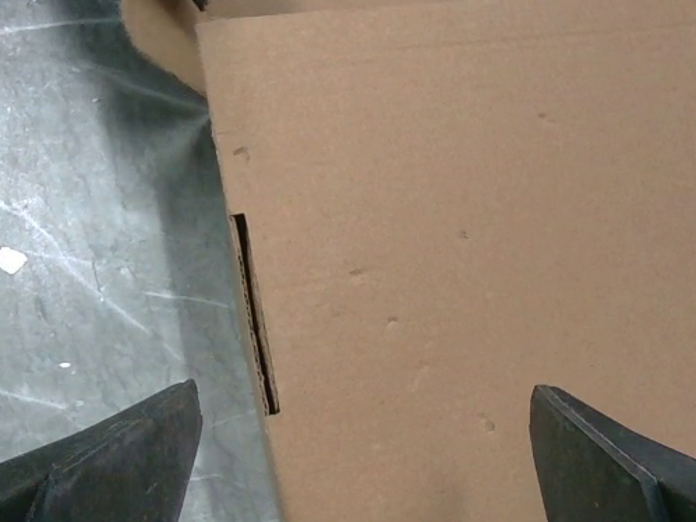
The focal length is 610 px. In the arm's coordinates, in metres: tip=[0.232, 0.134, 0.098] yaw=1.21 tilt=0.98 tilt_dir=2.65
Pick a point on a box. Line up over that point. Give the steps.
Box: pixel (579, 193)
Where the gripper would land: (349, 399)
Gap right in the picture ~ 0.075 m
Gap up in the picture ~ 0.067 m
Picture right, in the arm's axes = (cos(yaw), sin(yaw)) = (cos(1.21), sin(1.21)) = (0.353, 0.936)
Picture up, in the arm's axes = (-sin(yaw), cos(yaw)) = (-0.936, 0.353)
Move = gap right * picture right + gap up * picture up = 0.075 * (0.353, 0.936) + 0.067 * (-0.936, 0.353) = (-0.036, 0.094) m
Goal = tip + move = (0.232, 0.134) + (-0.036, 0.094) = (0.196, 0.228) m
Length of the move = sqrt((-0.036)**2 + 0.094**2) = 0.101 m
Already lined up (within 0.02 m)? 0.101 >= 0.02, so no
